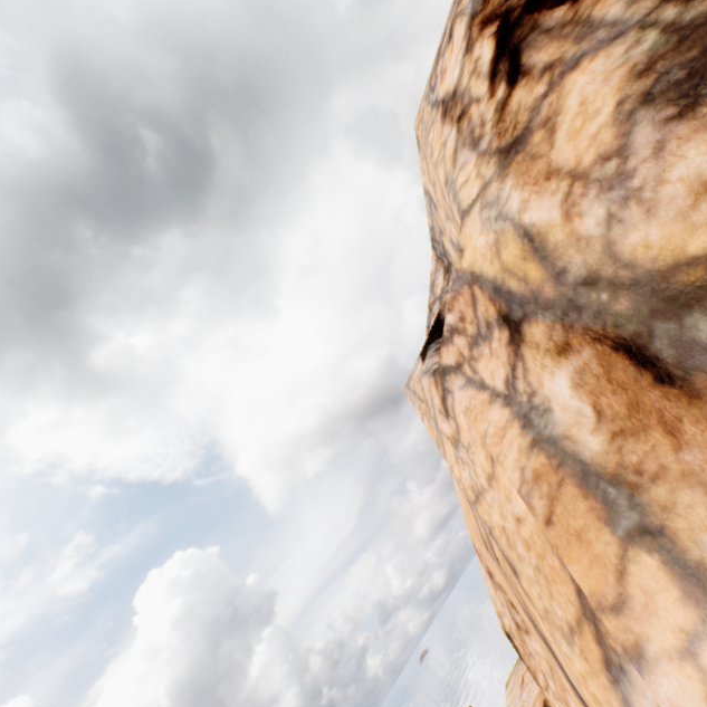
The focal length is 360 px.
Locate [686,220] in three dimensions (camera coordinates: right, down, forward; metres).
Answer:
(1.51, -0.60, 1.59)

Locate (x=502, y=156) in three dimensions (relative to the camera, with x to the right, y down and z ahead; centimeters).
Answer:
(119, -154, 280)

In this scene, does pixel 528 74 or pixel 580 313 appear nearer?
pixel 580 313

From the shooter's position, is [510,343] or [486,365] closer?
[510,343]

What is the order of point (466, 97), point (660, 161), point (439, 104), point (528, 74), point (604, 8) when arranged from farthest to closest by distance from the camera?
point (439, 104), point (466, 97), point (528, 74), point (604, 8), point (660, 161)

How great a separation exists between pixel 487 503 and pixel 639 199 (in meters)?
3.27

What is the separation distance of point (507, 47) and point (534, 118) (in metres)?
0.94

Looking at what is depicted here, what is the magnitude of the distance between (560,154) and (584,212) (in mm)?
476

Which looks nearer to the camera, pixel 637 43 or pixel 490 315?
pixel 637 43

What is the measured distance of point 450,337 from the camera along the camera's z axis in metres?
3.98

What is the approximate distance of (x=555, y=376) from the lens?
2.64 m

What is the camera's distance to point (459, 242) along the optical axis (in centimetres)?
337

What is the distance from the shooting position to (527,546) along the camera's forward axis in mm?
3207

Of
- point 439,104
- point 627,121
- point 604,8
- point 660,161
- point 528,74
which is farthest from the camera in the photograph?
point 439,104

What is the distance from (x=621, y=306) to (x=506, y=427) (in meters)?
1.47

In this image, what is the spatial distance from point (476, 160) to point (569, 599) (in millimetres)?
3656

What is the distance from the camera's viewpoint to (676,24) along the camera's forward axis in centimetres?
181

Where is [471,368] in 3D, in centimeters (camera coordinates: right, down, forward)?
(127, 15, 371)

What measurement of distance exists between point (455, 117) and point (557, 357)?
2.71m

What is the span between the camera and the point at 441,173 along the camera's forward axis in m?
4.08

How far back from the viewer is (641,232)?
1791 millimetres

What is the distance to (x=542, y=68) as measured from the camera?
248 cm

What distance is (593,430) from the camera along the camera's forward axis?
2.39 m
